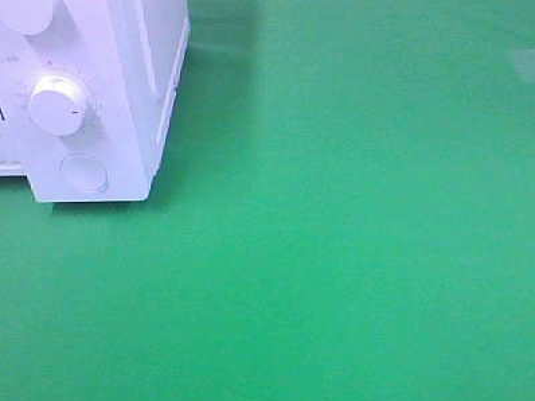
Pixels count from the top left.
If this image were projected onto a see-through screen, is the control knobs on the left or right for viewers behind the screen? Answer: right
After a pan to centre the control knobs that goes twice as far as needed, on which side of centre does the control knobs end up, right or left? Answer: right
